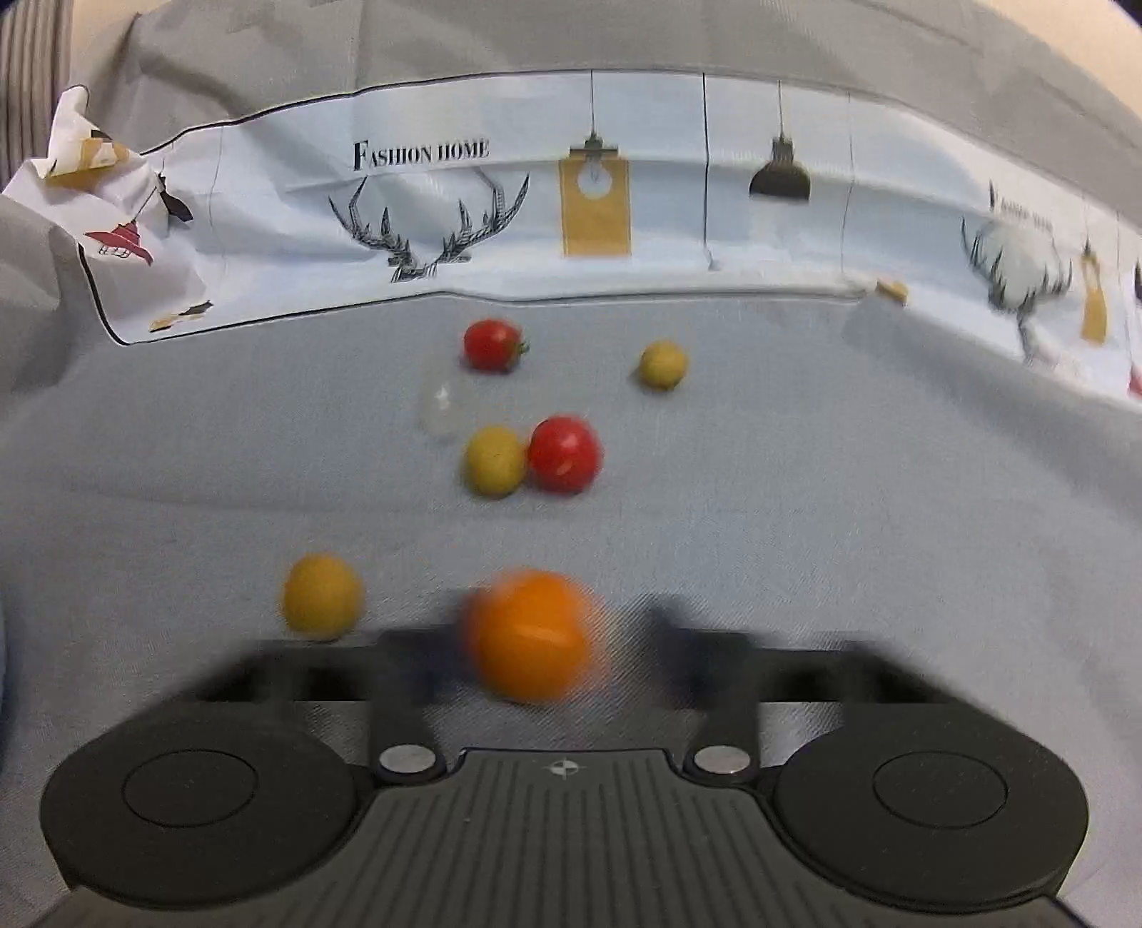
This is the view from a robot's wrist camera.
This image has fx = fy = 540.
the yellow fruit at 494,460 est. width = 0.025m
the printed cloth at 500,207–the orange at 532,635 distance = 0.413m
the yellow fruit at 494,460 depth (from camera) = 0.208m
